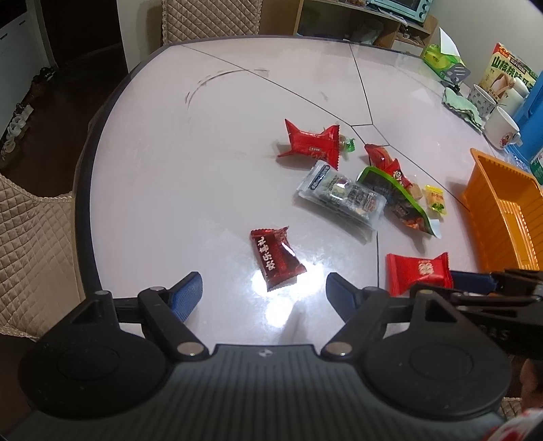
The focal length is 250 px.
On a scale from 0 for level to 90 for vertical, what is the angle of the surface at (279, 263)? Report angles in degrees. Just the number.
16

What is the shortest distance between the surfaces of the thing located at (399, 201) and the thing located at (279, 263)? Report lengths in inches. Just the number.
3.7

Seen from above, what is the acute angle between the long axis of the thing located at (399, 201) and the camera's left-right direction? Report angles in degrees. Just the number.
39

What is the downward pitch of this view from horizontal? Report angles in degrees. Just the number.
60

